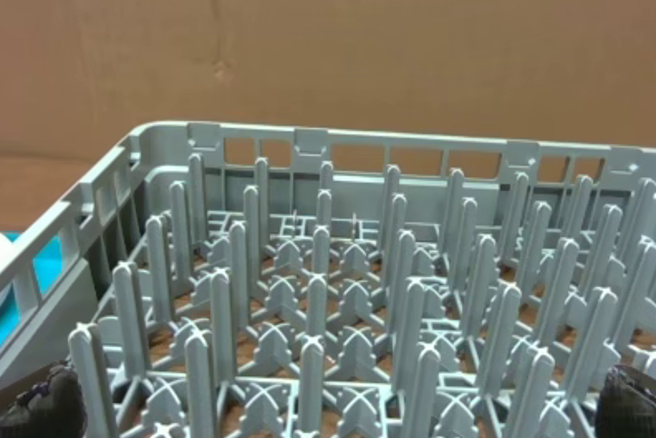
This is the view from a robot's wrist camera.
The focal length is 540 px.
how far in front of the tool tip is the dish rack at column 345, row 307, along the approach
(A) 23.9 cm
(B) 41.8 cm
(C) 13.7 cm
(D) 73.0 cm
A
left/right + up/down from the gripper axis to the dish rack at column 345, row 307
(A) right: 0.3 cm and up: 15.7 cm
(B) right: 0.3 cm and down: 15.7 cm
B
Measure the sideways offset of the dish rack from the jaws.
right: 0.3 cm
